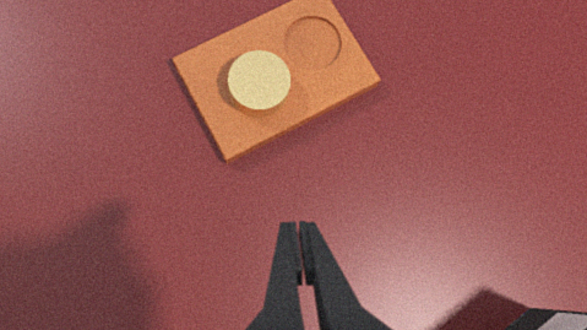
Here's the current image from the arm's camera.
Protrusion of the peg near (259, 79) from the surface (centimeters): 1.5 centimeters
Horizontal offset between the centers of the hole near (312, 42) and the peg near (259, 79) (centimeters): 4.2 centimeters
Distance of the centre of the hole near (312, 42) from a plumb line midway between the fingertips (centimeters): 12.1 centimeters
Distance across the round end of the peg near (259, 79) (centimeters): 3.3 centimeters
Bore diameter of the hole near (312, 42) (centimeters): 3.3 centimeters
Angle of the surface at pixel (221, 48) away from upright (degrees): 90°
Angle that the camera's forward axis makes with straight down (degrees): 13°
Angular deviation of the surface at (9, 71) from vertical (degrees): 90°
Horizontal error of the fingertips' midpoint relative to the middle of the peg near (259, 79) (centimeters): 9.0 centimeters
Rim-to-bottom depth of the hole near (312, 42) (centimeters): 0.3 centimeters
